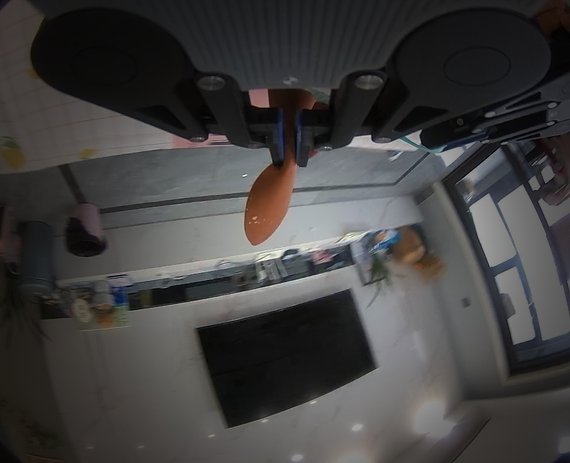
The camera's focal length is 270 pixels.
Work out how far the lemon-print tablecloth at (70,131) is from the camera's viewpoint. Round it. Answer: Estimated at 1 ft.
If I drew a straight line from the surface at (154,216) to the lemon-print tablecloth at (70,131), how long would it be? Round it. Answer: About 4 ft, straight-line.
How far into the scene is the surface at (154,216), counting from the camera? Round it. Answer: Depth: 5 ft.
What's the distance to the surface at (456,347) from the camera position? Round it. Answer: The camera is 7 ft from the surface at (456,347).
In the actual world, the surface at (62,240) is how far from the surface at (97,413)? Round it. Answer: Around 4 ft.
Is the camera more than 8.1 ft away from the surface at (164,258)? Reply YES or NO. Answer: NO.
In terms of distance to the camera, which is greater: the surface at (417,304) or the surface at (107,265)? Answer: The surface at (417,304) is the more distant one.
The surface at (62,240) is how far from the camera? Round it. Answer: It's about 4 ft away.
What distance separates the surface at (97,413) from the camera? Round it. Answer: The camera is 3 ft from the surface at (97,413).
